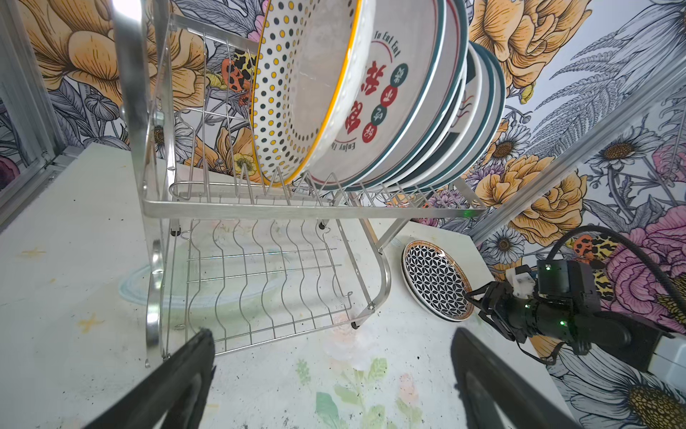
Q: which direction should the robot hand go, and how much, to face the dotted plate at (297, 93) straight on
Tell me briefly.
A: Just 3.5cm left and 7.3cm up.
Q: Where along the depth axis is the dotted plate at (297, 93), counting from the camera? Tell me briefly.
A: Close to 25.1cm.
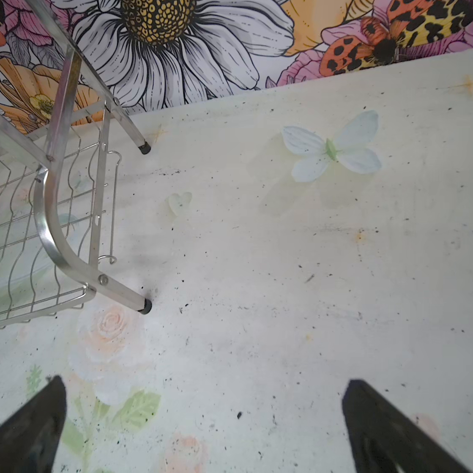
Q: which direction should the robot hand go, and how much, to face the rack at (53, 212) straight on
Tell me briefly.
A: Just 11.3cm left and 0.4cm up.
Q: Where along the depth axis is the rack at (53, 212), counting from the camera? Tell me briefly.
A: Close to 21.6cm.
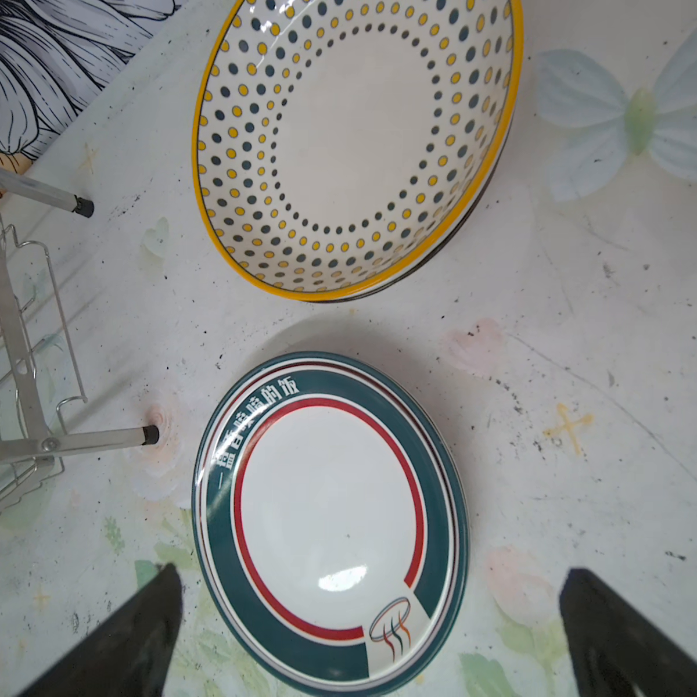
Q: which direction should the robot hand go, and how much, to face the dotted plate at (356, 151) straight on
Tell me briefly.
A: Just 0.7cm left and 9.1cm up.
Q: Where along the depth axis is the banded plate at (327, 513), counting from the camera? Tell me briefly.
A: Close to 26.4cm.
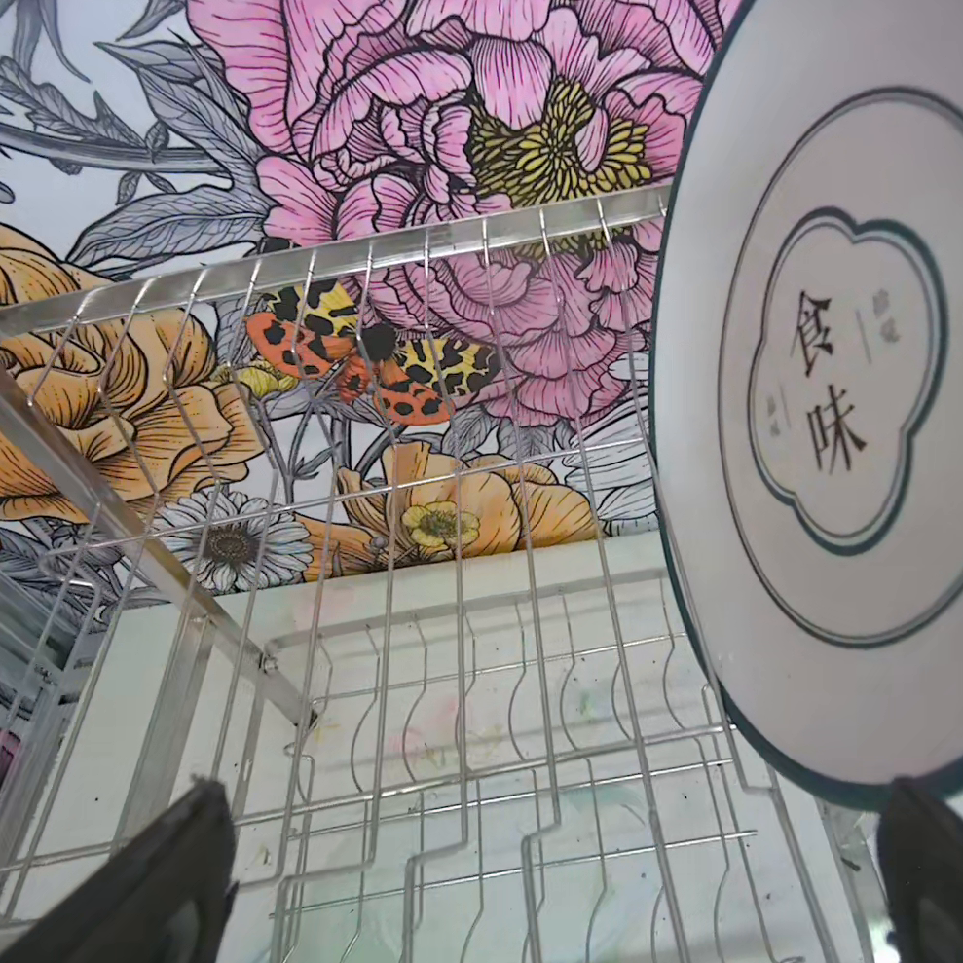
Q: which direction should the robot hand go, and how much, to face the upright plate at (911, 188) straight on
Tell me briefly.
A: Just 6.9cm right and 7.3cm up.
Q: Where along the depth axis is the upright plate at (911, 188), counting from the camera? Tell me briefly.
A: Close to 12.5cm.
